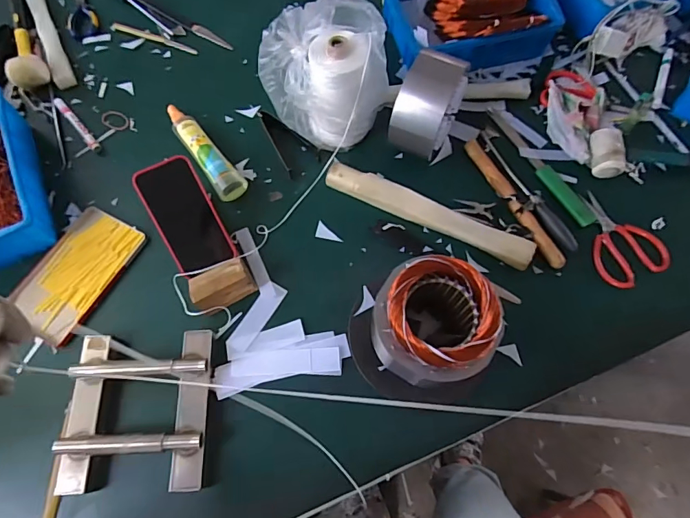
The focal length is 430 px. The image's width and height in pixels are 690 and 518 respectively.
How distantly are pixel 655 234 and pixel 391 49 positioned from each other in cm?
53.3

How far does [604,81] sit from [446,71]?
365 mm

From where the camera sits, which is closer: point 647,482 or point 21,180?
point 21,180

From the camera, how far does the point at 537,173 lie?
0.696 metres

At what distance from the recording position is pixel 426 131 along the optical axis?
62.2cm

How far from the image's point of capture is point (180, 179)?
76.1 cm

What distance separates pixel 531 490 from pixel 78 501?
1.087 m

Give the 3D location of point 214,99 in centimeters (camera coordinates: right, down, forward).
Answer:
(-23.1, -28.3, 77.2)

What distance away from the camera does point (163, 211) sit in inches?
29.76

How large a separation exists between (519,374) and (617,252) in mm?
240

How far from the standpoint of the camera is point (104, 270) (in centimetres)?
65.7

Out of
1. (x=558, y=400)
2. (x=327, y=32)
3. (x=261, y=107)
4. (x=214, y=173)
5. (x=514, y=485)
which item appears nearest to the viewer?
(x=327, y=32)

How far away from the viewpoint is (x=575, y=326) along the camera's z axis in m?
0.631

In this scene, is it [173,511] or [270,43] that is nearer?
[173,511]

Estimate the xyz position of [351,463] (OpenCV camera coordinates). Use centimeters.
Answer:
(0.9, 25.9, 54.9)

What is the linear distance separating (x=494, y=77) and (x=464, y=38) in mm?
115

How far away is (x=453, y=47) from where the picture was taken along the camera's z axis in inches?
27.93

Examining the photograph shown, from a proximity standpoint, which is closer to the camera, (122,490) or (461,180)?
(122,490)

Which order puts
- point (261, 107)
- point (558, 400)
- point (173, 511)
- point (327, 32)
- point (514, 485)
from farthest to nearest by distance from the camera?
point (558, 400) > point (514, 485) > point (261, 107) > point (327, 32) > point (173, 511)

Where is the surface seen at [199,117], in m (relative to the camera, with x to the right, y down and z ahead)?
(-0.252, -0.244, 0.751)

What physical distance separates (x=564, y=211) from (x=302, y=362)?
1.491ft

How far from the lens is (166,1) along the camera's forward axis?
868mm

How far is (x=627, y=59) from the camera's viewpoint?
77.3cm
